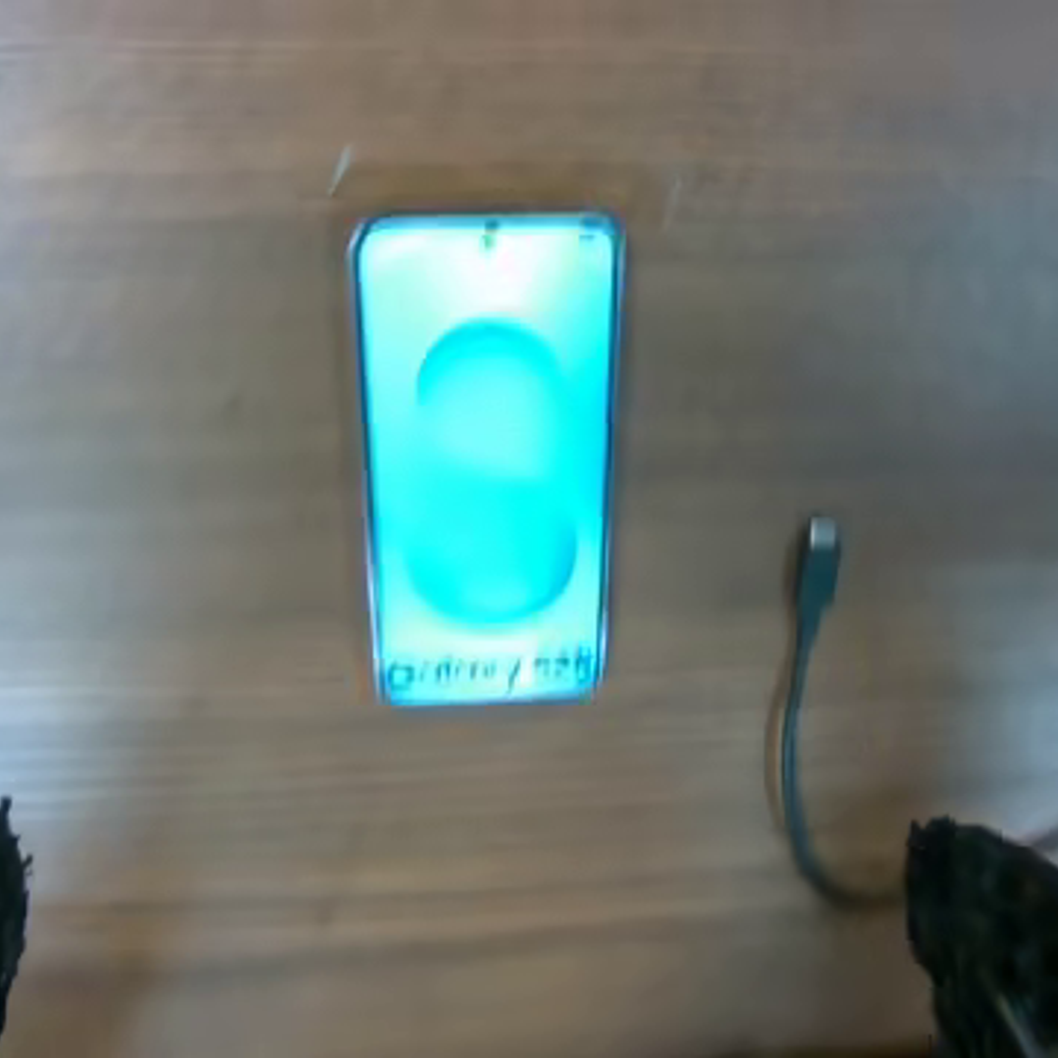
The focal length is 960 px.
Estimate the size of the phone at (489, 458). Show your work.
Actual size ≈ 14.7 cm
Edge pixels: (485, 214), (493, 699)
Apparent size = √((493 − 485)² + (699 − 214)²) = 485 px
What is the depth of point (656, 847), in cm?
34.6
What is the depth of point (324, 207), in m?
0.25
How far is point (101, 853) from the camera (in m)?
0.32
